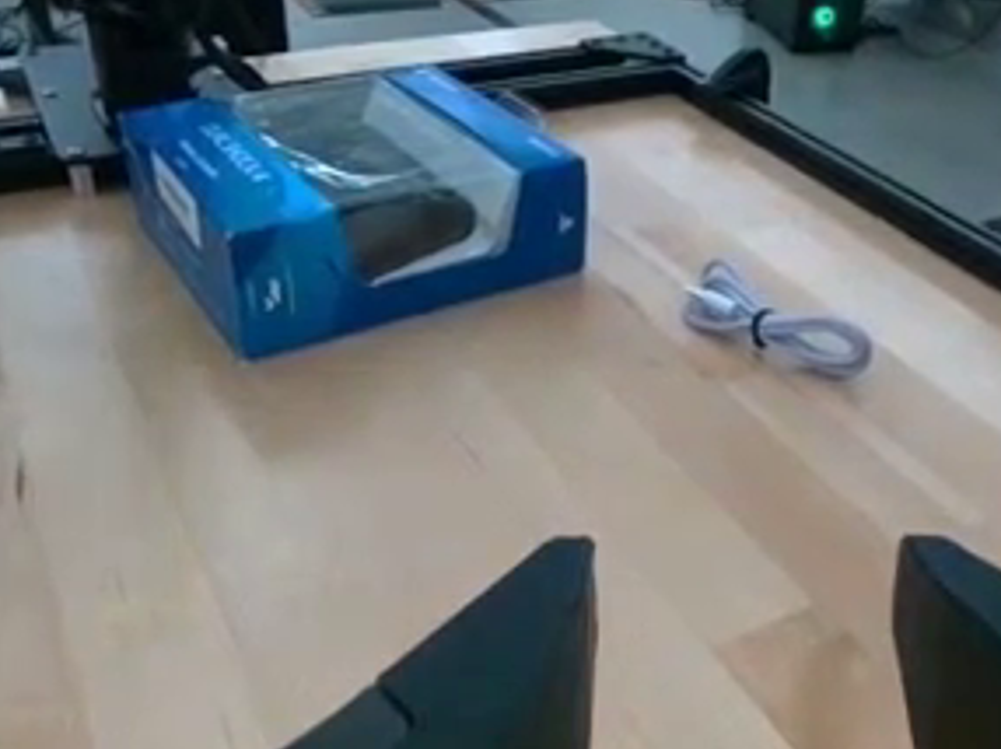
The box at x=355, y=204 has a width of 21.4 centimeters.
